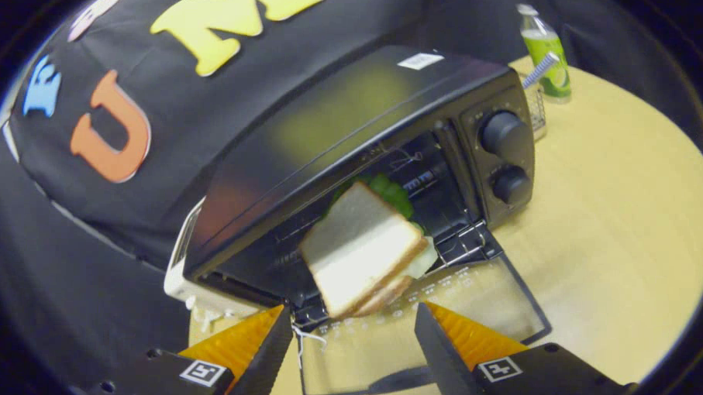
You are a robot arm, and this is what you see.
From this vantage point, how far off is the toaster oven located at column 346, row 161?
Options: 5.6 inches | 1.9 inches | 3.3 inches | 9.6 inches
5.6 inches
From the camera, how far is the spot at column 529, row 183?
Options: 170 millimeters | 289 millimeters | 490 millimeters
170 millimeters
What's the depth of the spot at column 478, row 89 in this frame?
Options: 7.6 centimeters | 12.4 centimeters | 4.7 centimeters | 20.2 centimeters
12.4 centimeters
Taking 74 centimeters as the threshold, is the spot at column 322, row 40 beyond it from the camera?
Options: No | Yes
No
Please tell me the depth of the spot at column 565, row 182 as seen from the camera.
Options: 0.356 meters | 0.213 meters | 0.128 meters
0.213 meters
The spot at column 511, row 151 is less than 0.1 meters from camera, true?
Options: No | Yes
No
